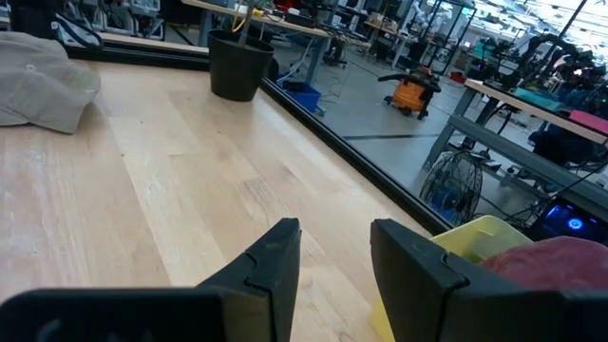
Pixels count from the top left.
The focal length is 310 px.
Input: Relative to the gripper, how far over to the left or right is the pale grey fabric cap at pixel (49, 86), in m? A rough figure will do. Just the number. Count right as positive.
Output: -0.29
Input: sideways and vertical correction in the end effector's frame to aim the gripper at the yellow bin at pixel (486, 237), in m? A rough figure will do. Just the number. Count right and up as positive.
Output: 0.18, -0.12
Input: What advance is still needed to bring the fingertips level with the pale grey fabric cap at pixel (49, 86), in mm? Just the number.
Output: 241
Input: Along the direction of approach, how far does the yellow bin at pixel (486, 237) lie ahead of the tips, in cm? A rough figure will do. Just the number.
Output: 18
